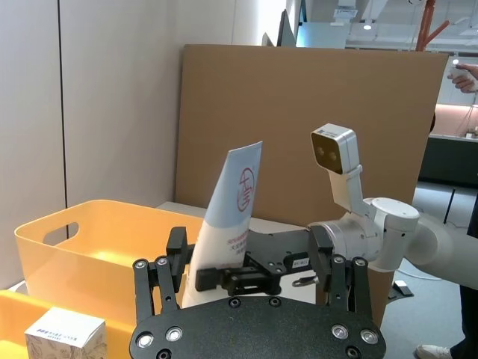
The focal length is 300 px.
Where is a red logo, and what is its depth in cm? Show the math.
Location: (246, 181)
Opposite edges: (243, 210), (248, 167)
Apparent size = sqrt((248 - 243)**2 + (210 - 167)**2) = 43 px
Actual size ~ 3.6 cm
Depth = focal length * actual size / apparent size = 300 * 3.6 / 43 = 25.1 cm
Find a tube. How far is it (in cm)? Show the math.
Location: (219, 248)
Opposite edges: (204, 220), (247, 230)
Apparent size = sqrt((247 - 204)**2 + (230 - 220)**2) = 44 px
Actual size ~ 3.9 cm
Depth = focal length * actual size / apparent size = 300 * 3.9 / 44 = 26.6 cm
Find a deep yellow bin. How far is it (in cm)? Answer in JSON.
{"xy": [82, 274], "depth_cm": 40.2}
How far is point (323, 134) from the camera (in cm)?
28.7
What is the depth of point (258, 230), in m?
0.85
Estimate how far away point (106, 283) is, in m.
0.40
